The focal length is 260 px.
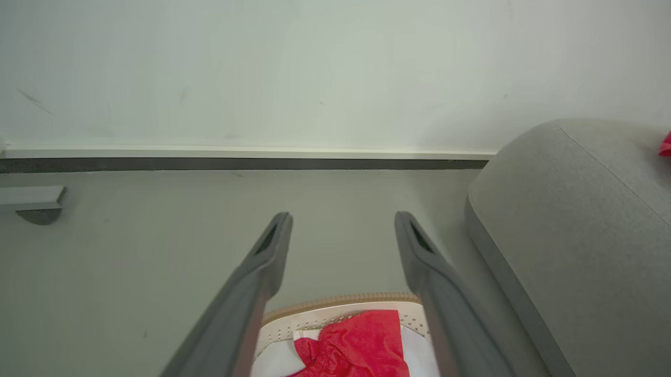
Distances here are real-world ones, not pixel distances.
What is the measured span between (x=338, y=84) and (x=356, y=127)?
125mm

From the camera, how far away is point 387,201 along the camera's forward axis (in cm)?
68.0

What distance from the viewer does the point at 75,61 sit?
1.334 ft

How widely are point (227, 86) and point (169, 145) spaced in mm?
203

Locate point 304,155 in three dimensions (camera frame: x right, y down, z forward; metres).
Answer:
(-0.081, -0.114, 0.650)

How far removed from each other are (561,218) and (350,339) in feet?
1.222

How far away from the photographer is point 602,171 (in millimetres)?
358

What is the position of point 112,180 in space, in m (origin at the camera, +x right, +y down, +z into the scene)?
(-0.507, -0.044, 0.562)

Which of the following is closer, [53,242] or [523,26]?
[53,242]

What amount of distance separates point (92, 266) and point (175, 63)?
1.301 feet

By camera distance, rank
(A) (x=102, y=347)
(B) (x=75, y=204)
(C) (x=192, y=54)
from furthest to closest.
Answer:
(B) (x=75, y=204)
(C) (x=192, y=54)
(A) (x=102, y=347)

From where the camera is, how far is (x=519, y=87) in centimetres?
63.4

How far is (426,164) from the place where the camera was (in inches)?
30.84

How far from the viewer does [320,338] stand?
0.350 meters

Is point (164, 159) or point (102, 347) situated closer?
point (102, 347)

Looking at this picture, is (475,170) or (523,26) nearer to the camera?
(523,26)

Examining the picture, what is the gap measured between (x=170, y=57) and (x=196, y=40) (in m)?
0.058

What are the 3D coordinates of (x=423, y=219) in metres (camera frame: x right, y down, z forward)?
(0.225, 0.050, 0.657)

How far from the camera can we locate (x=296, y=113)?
0.574 meters

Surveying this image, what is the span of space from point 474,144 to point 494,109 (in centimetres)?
12.1

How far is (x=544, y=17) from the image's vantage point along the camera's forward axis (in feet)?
1.662

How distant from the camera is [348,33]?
468mm

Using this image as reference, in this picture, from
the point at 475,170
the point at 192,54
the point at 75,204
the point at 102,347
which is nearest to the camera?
the point at 102,347
